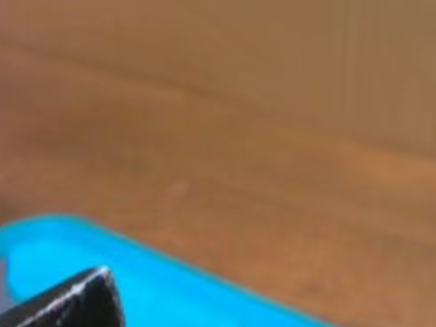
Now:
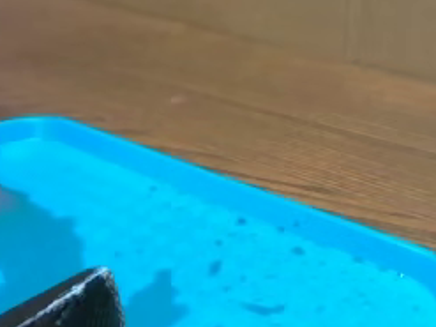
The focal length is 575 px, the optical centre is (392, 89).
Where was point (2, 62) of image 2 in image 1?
[13, 146]
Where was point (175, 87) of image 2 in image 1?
[178, 171]
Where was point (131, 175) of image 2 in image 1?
[137, 281]
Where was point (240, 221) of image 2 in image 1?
out of view
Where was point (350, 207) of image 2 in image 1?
[344, 311]
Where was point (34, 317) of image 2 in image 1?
on the gripper
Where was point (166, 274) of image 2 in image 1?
out of view
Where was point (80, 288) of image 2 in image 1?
on the gripper
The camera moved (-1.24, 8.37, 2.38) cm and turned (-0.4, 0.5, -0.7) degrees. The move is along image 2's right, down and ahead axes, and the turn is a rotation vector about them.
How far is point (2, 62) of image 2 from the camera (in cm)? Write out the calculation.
Same point in image 1: (13, 146)
Lens distortion: small
Corrected for the turn = (13, 146) rotated by (0.4, -0.5, 0.7) degrees = (5, 138)
Disparity in y = 138 − 62 = 76 px
Pixels from centre = 138 − 89 = 49 px
Depth = (focal length × move down − pixels from centre × move ahead) / disparity = (575 × 8.37 − 49 × 2.38) / 76 = (4812.75 − 116.62) / 76 = 4696.13 / 76 = 61.8 cm
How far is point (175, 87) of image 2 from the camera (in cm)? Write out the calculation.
Same point in image 1: (178, 171)
Lens distortion: small
Corrected for the turn = (178, 171) rotated by (0.4, -0.5, 0.7) degrees = (172, 165)
Disparity in y = 165 − 87 = 78 px
Pixels from centre = 165 − 89 = 76 px
Depth = (focal length × move down − pixels from centre × move ahead) / disparity = (575 × 8.37 − 76 × 2.38) / 78 = (4812.75 − 180.88) / 78 = 4631.87 / 78 = 59.4 cm
